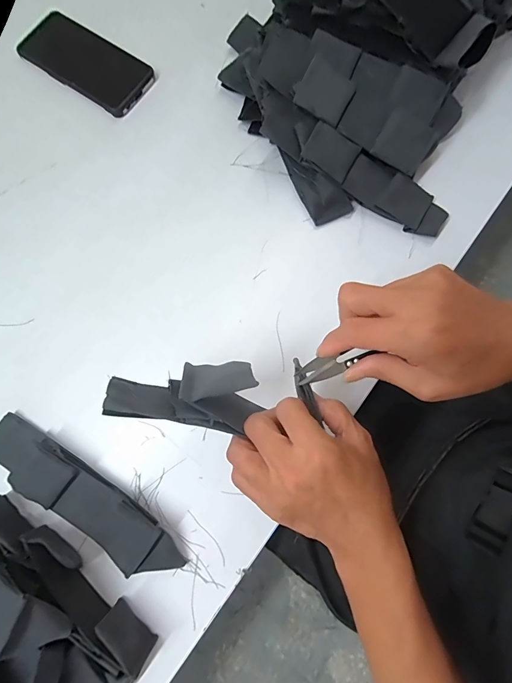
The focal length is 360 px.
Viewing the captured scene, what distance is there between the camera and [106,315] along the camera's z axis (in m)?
0.398

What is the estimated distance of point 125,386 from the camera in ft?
0.827

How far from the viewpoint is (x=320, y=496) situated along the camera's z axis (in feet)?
0.714

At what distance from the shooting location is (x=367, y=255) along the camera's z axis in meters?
0.394

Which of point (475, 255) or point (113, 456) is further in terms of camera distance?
point (475, 255)

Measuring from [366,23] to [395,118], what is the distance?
11.7cm

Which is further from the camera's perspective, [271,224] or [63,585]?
[271,224]

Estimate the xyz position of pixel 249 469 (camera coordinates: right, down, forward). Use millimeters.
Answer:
(-4, 84, 235)

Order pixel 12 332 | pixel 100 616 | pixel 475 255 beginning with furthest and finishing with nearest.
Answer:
pixel 475 255, pixel 12 332, pixel 100 616

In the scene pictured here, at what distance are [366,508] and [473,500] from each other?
0.439ft

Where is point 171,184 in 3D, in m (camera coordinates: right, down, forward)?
(-0.103, -0.191, 0.434)

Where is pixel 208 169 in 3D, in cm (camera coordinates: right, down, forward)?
(-5.7, -20.8, 43.3)

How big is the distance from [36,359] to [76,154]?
0.249m

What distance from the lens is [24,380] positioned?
1.218 ft

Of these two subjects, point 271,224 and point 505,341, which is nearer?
point 505,341

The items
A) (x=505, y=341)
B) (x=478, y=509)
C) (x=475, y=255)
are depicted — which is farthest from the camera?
(x=475, y=255)

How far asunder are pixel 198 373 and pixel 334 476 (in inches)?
4.50

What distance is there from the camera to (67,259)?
409mm

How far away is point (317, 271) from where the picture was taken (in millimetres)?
389

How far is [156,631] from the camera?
1.058 feet

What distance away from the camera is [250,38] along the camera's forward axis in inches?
17.43

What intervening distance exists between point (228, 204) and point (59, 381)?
27.1 centimetres

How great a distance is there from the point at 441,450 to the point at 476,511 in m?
0.060
